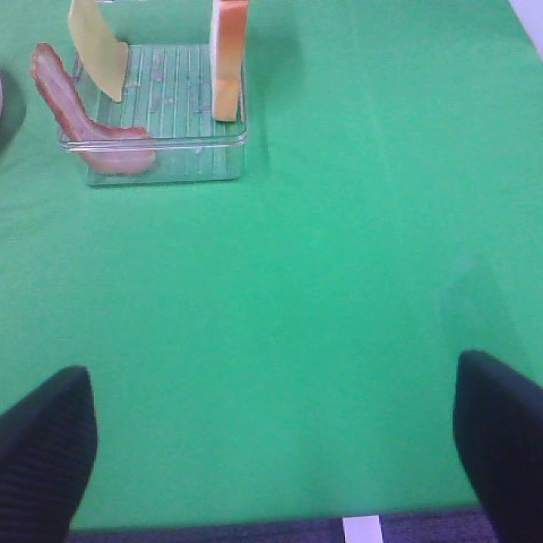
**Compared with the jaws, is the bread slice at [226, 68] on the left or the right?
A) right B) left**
B)

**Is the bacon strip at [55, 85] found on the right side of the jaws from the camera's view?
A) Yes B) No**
B)

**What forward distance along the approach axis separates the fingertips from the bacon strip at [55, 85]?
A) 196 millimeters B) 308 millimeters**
B)

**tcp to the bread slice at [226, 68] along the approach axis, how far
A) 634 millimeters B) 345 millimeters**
B)

